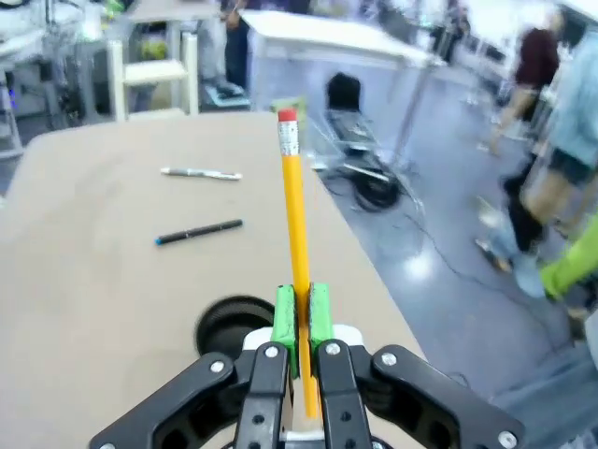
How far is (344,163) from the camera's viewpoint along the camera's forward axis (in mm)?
2279

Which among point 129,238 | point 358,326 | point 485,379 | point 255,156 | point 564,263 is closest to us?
point 358,326

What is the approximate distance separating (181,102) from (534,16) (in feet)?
15.438

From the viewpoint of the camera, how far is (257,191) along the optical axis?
0.560m

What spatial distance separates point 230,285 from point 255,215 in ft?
0.453

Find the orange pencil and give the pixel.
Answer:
(294,207)

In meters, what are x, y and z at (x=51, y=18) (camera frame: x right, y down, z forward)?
(-1.415, -1.216, 1.261)

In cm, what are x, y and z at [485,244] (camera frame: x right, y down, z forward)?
(118.3, 8.4, 193.4)

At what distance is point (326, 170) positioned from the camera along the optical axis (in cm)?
217.0

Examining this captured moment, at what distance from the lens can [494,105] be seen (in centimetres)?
398.2

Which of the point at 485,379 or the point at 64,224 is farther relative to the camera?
the point at 485,379

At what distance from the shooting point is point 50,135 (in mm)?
586

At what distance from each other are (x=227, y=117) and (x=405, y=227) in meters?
1.496

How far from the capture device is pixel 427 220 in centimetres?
207.0

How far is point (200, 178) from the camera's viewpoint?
55.9cm

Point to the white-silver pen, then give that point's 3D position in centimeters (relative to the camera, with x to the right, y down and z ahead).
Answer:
(201, 173), at (-16.8, -9.9, 55.8)

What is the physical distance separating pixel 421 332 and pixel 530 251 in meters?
0.970

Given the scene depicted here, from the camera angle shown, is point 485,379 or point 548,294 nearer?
point 485,379

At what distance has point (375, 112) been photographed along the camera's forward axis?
3.231m
